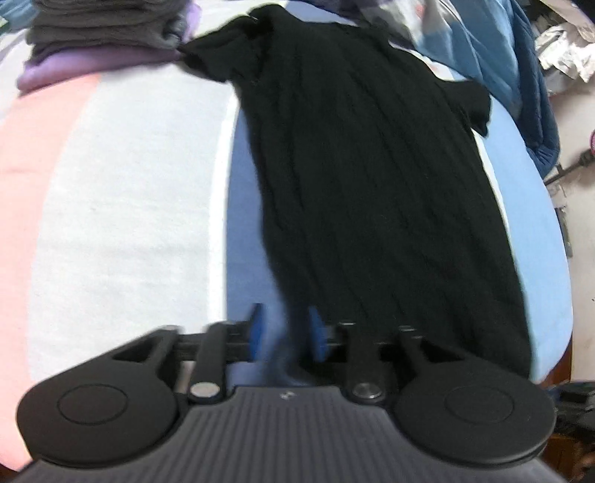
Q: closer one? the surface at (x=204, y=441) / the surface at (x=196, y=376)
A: That would be the surface at (x=204, y=441).
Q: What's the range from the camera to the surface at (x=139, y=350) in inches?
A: 3.1 inches.
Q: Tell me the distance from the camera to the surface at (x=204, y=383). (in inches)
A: It's 2.5 inches away.
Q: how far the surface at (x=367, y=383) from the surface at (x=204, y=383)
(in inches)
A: Just about 1.6 inches.
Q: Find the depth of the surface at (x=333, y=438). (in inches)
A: Close to 1.8 inches.
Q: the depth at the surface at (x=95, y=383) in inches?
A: About 2.0 inches from the camera.
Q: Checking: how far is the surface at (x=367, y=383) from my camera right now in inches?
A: Maybe 2.4 inches.
